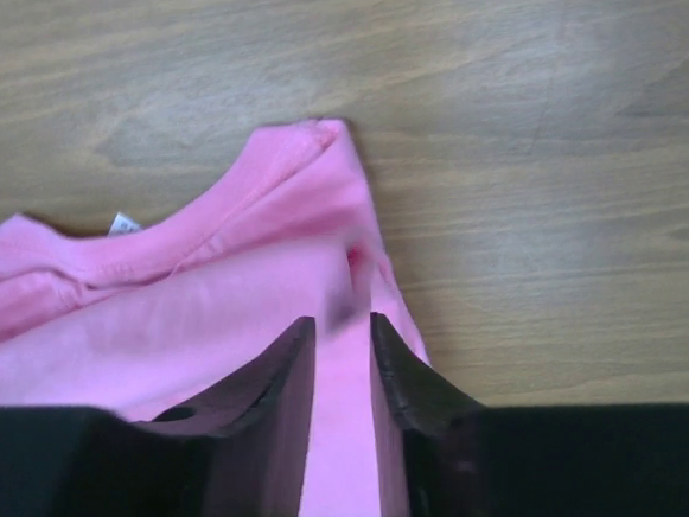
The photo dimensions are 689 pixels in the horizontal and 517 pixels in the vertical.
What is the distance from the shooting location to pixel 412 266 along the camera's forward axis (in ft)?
0.776

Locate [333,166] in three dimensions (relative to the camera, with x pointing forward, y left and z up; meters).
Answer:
(0.213, 0.005, 0.041)

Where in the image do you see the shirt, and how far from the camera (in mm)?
[215, 323], 209 mm

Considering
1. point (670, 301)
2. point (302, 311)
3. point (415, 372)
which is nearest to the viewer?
point (415, 372)

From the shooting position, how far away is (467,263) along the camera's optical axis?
0.233m

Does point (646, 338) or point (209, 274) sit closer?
point (209, 274)

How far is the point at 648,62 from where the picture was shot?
0.192 m

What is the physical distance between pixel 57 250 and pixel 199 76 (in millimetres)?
122

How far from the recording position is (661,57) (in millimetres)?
191

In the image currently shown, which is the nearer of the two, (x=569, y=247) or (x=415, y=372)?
(x=415, y=372)

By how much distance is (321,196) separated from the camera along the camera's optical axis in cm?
21.9

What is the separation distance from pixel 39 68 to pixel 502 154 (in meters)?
0.217

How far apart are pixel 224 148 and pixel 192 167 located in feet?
0.063

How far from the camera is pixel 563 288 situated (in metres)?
0.232

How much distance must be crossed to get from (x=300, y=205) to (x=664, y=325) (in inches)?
7.68

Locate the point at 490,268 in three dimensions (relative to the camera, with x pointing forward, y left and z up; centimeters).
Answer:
(23.3, -7.3, -0.5)

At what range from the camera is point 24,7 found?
21.1 cm

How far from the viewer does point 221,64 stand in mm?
211
